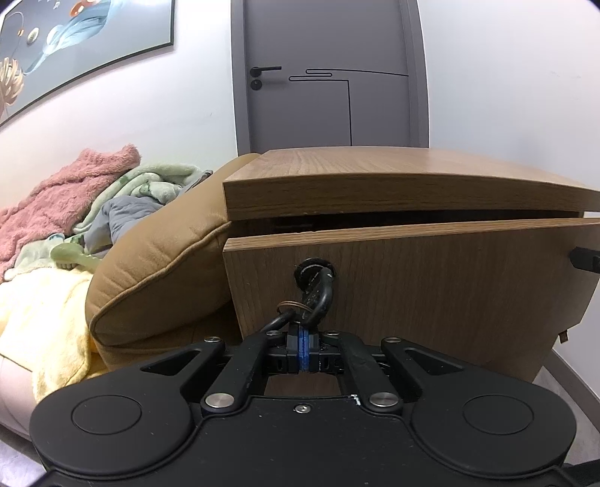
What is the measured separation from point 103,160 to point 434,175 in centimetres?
90.2

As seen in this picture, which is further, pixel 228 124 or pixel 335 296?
pixel 228 124

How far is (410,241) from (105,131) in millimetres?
1462

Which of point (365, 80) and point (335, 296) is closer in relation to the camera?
point (335, 296)

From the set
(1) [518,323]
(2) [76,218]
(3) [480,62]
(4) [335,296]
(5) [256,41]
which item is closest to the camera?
(4) [335,296]

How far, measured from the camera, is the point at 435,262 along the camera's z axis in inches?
5.82

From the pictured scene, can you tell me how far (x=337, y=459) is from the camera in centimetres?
4.2

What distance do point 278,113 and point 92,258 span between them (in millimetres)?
1030

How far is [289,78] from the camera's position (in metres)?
1.12

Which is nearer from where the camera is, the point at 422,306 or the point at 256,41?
the point at 422,306

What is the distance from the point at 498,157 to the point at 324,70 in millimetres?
855

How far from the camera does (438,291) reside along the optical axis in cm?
15.6

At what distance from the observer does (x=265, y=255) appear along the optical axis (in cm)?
13.9

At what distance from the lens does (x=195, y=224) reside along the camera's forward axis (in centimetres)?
16.9

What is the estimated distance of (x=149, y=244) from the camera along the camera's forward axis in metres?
0.17

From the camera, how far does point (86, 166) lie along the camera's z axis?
2.189 feet

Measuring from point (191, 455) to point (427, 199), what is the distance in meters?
0.18

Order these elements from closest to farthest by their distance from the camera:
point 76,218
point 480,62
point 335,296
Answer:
1. point 335,296
2. point 76,218
3. point 480,62

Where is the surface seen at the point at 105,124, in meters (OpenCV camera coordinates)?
(-0.964, -0.614, 1.001)

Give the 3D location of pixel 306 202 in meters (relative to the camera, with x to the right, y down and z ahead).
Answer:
(0.001, -0.029, 0.163)

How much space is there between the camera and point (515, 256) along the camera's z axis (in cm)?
15.2

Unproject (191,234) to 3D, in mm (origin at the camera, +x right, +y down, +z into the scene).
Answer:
(-70, -10, 164)

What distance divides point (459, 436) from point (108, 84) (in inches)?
61.38
